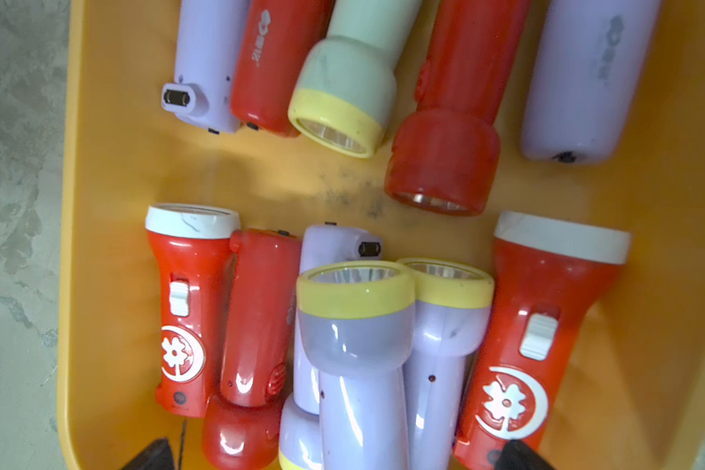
To line the gripper up with the red flashlight located at x=440, y=172, it needs to move 4.2 centimetres right.
The gripper's vertical error to the red flashlight located at x=440, y=172, expressed in its own frame, is 6.1 centimetres up.
Along where the gripper points, the separation between its tips and the red flashlight located at x=440, y=172 is 7.9 centimetres.
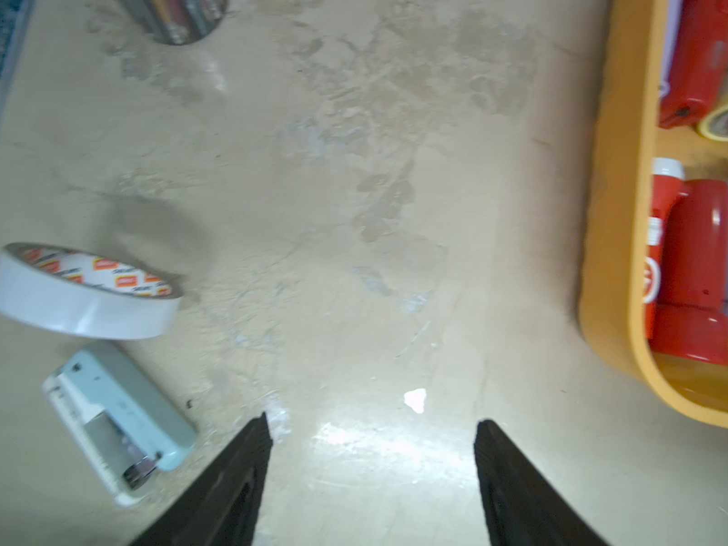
To line the gripper up with the white tape roll located at x=56, y=289, it needs to move 16.5 centimetres left.
The gripper's vertical error to the white tape roll located at x=56, y=289, expressed in its own frame, is 0.6 centimetres up.
Along where the gripper points, the separation between its tips and the white tape roll located at x=56, y=289 is 7.4 centimetres.
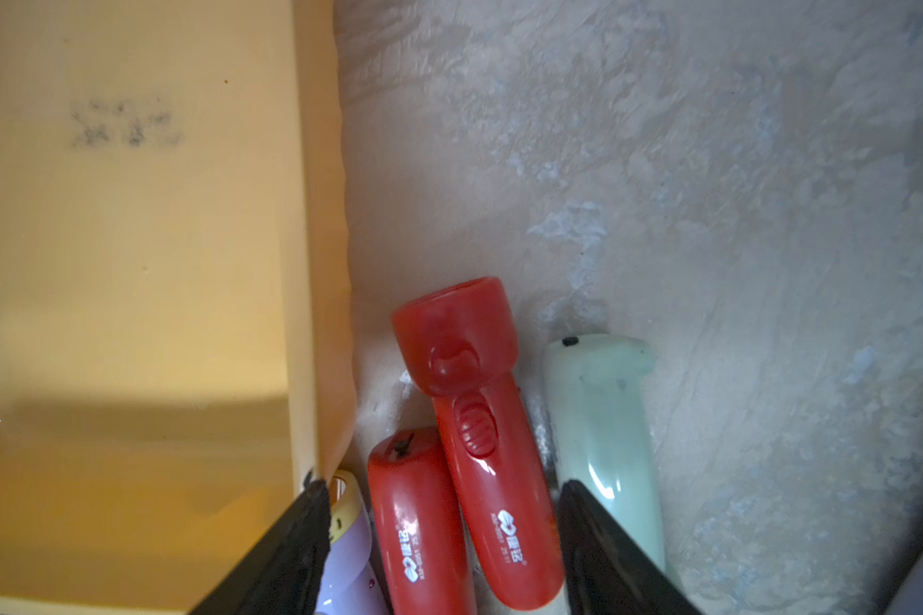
To line the gripper up with the red flashlight located at x=456, y=335, it needs to move 0.3 centimetres right.
The gripper's vertical error to the red flashlight located at x=456, y=335, expressed in its own frame, is 2.6 centimetres up.
Along where the gripper points, the separation between its tips and the red flashlight located at x=456, y=335 is 4.2 centimetres.
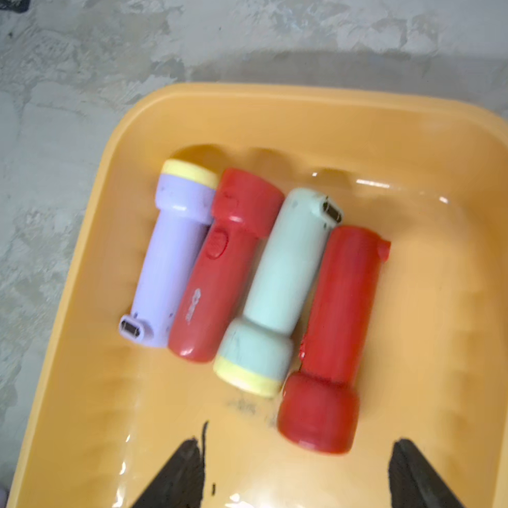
To line the gripper up with the shallow yellow-orange plastic tray located at x=428, y=171, it needs to move 8.0 centimetres right.
The gripper's vertical error to the lilac flashlight located at x=186, y=184, expressed in its own frame, is 2.9 centimetres up.
Along where the gripper points, the separation between its tips and the lilac flashlight located at x=186, y=184 is 17.3 centimetres.
